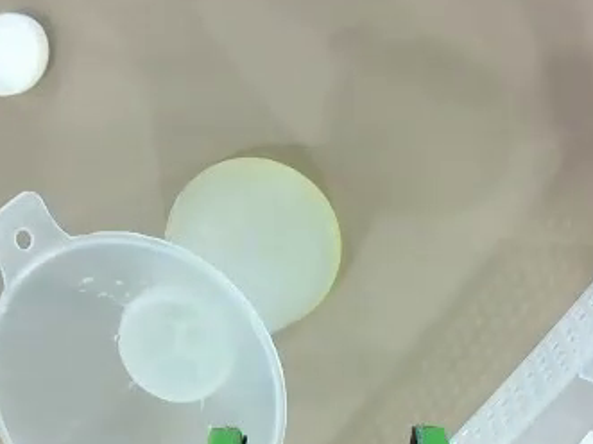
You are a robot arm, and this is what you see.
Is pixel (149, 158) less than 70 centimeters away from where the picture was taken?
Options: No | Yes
Yes
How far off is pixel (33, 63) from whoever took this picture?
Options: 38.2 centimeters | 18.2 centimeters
38.2 centimeters
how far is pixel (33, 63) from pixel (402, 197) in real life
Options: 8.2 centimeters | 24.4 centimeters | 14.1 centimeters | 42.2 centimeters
24.4 centimeters
